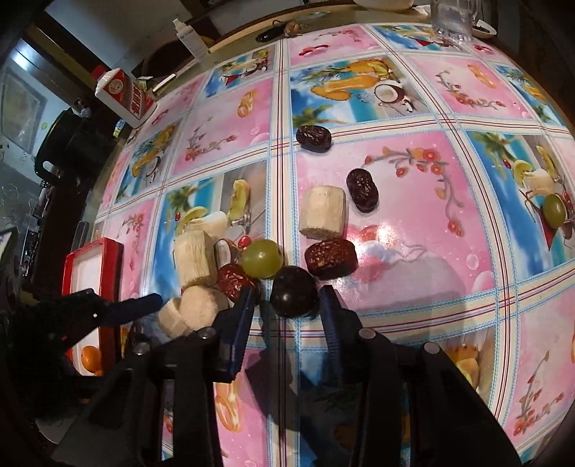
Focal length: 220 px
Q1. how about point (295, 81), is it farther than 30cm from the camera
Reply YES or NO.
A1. NO

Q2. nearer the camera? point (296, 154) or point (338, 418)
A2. point (338, 418)

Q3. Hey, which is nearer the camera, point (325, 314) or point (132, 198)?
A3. point (325, 314)

